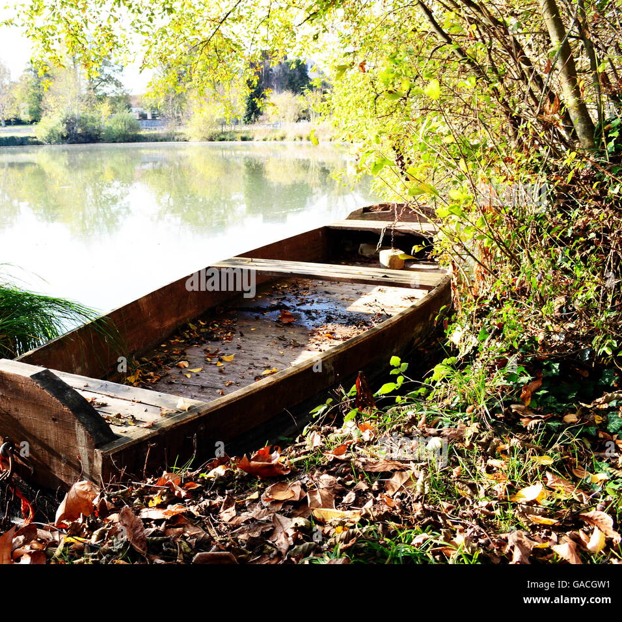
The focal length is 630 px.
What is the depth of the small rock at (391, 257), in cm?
675.0
